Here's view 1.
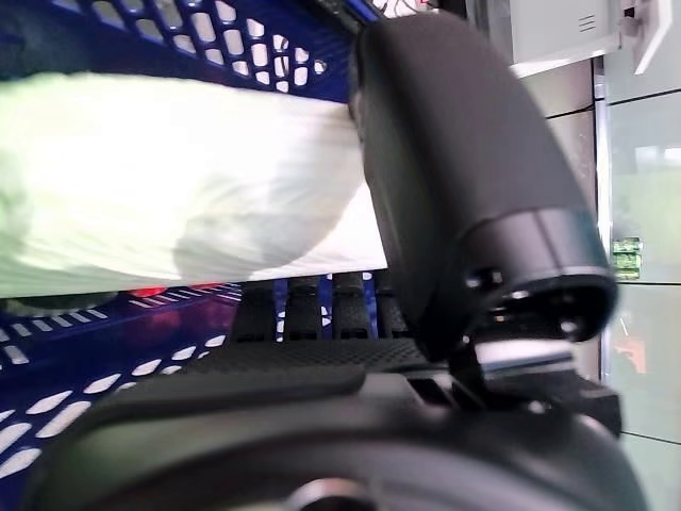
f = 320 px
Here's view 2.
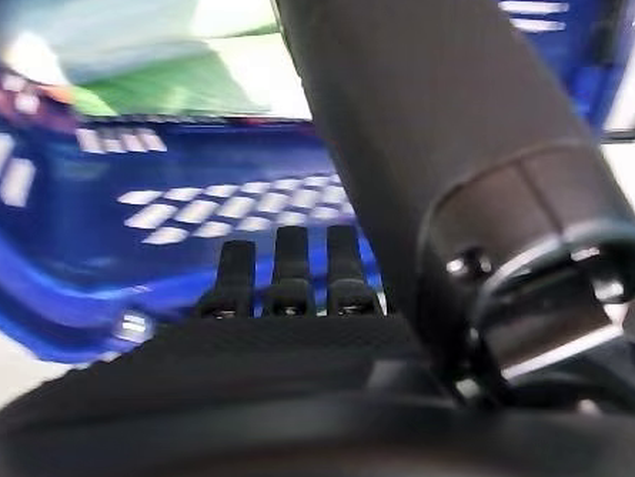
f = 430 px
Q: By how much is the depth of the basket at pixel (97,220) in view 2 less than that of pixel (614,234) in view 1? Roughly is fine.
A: 1216 millimetres.
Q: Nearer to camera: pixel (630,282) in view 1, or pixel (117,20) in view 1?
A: Pixel (117,20) in view 1.
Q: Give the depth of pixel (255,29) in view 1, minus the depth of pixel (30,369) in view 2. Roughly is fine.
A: -305 millimetres.
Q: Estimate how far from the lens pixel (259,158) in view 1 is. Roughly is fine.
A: 103 millimetres.
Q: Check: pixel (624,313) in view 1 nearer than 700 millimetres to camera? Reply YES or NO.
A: NO.
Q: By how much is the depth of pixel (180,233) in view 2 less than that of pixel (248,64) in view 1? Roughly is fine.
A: 38 millimetres.
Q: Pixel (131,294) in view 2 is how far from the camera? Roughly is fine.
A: 205 millimetres.
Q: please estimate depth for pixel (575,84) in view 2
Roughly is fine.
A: 329 millimetres.
